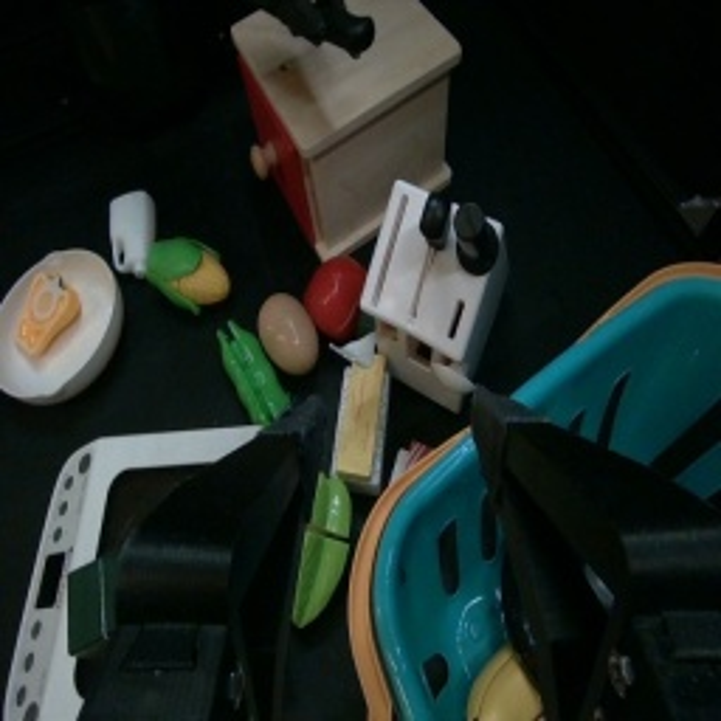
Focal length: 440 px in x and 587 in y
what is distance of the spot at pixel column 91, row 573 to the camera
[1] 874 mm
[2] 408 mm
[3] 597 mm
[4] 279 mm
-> [4]
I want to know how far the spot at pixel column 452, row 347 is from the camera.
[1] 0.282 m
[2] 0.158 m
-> [1]
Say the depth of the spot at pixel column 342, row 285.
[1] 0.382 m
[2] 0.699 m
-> [1]
